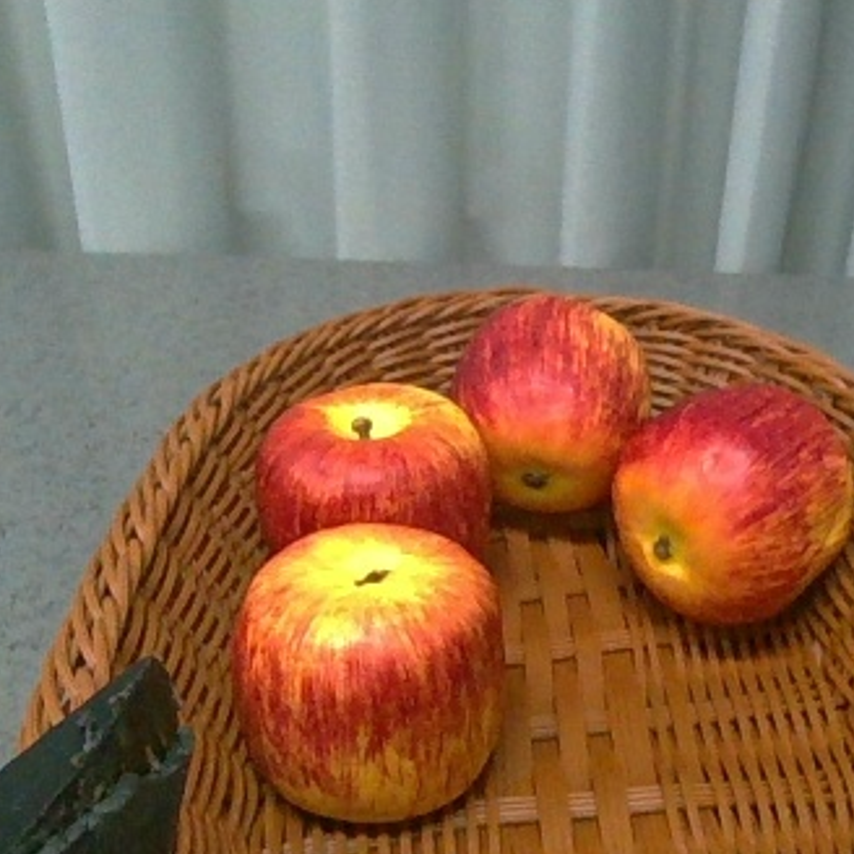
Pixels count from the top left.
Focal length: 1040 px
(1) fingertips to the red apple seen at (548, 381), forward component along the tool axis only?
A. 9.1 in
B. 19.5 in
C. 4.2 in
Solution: A
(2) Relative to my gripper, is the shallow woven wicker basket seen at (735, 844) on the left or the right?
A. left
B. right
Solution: B
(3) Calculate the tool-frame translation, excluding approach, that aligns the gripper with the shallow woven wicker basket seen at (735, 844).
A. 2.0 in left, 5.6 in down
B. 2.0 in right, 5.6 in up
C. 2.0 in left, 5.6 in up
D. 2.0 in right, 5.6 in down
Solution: D
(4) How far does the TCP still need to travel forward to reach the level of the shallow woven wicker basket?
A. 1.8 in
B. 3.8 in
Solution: B
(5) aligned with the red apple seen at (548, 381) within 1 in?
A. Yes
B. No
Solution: B
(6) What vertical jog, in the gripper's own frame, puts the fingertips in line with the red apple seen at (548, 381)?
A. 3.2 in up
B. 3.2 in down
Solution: B
